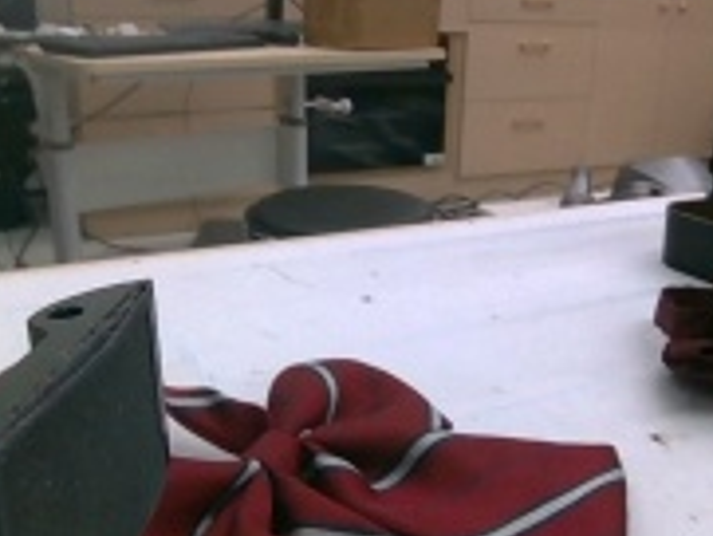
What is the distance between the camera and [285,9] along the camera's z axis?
6.732 feet

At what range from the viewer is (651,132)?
131.99 inches

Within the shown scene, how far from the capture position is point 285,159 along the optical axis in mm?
2099

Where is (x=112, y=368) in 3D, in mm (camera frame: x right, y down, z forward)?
(-24, 10, 87)

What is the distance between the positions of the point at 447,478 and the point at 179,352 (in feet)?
0.443

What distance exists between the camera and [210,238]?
8.080ft

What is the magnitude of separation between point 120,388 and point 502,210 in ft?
9.565

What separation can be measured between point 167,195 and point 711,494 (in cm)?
185.5

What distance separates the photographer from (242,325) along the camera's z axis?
0.353 m

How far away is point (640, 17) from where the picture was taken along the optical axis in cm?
314.0

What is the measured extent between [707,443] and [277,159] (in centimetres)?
189.7

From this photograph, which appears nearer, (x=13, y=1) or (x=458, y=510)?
(x=458, y=510)

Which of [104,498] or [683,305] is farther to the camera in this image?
[683,305]

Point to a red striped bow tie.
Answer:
(360, 530)

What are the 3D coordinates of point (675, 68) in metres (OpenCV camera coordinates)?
(1.247, -0.776, 3.286)

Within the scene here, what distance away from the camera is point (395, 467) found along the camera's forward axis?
0.238 meters

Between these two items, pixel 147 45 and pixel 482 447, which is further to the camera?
pixel 147 45

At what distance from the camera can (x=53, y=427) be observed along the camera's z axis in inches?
2.90
